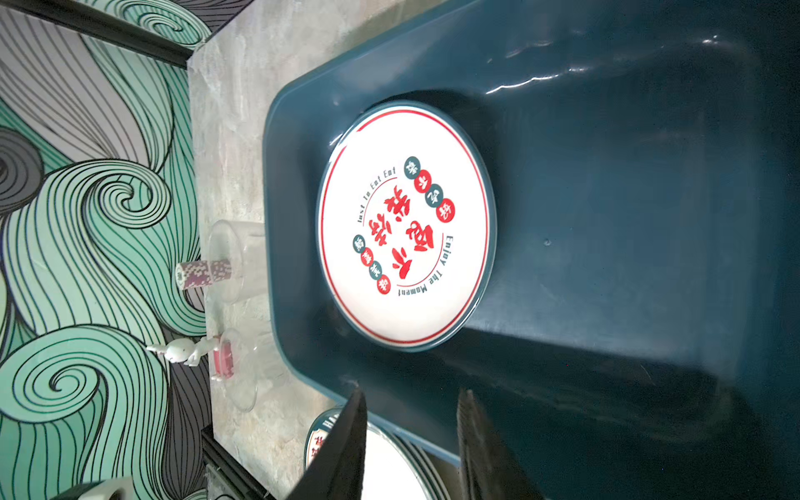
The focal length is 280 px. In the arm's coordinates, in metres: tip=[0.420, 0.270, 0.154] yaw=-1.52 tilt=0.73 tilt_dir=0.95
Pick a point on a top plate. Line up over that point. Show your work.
Top plate: pixel (406, 202)
Where the gripper would land: (517, 311)
Offset right in the image ~ -0.089 m
Offset up in the image ~ 0.080 m
Image right, in the arm's axes = (cos(yaw), sin(yaw)) = (cos(-1.52), sin(-1.52)) = (0.051, -0.999)
Image up, in the arm's axes = (-sin(yaw), cos(yaw)) = (0.999, 0.051)
Move = offset right * image right + offset up * image up = -0.089 * (0.051, -0.999) + 0.080 * (0.999, 0.051) = (0.075, 0.093) m
Goal = tip + move = (0.420, 0.270) + (0.075, 0.093) = (0.495, 0.363) m
Length of the move = sqrt(0.075**2 + 0.093**2) = 0.119 m
Lined up already (within 0.02 m)? 0.119 >= 0.02, so no
